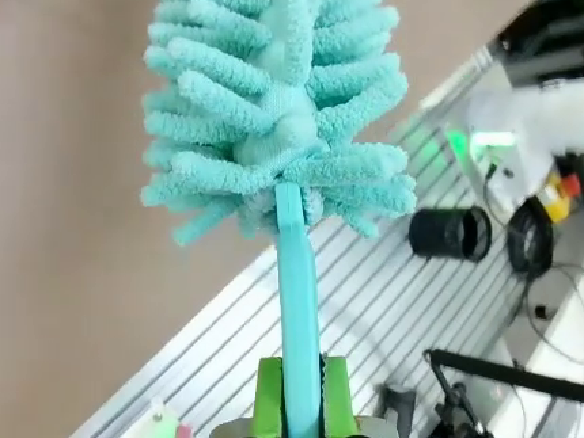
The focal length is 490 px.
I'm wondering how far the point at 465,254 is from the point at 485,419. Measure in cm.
29.1 cm
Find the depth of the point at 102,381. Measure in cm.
36.9 cm
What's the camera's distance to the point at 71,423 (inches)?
13.9 in
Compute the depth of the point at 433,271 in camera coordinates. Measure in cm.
77.3 cm
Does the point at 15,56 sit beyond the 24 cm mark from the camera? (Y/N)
Y
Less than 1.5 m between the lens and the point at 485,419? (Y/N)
Y
